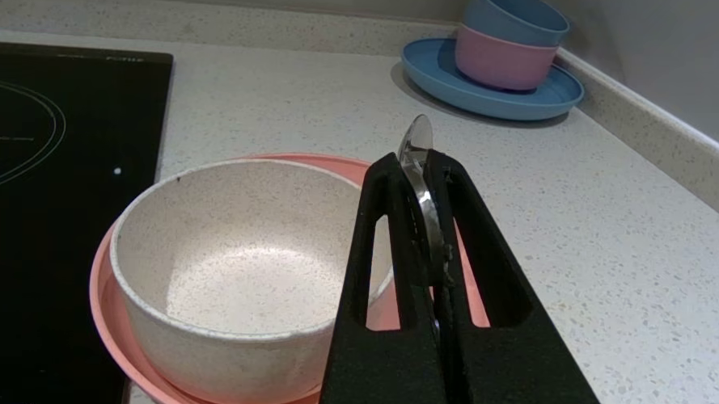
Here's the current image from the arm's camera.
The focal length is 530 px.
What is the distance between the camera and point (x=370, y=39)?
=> I'd estimate 65.2 cm.
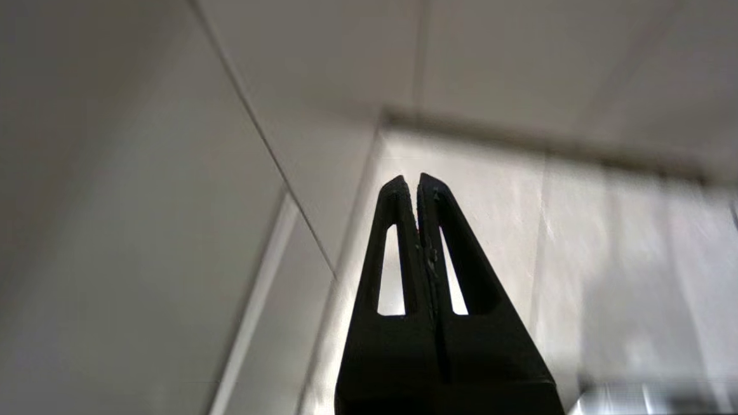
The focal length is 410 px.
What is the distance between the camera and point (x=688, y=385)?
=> I'd estimate 74.8 cm.
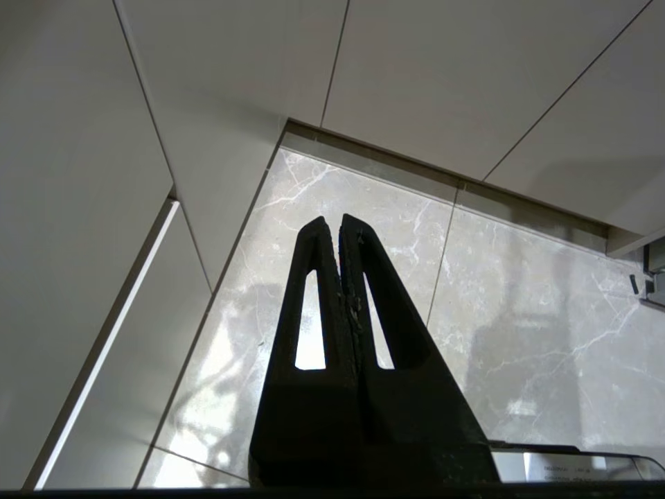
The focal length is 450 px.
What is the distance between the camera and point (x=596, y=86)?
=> I'd estimate 62.5 cm.
